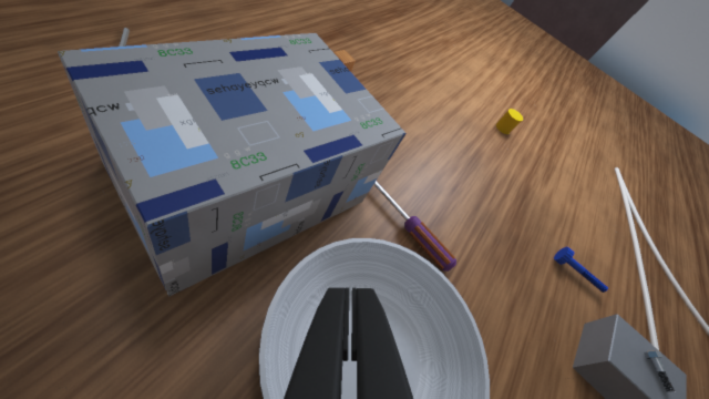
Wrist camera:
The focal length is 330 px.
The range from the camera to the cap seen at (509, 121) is 0.446 m.
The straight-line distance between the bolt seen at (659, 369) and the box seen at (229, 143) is 0.359 m.
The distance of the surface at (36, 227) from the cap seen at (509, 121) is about 0.493 m.
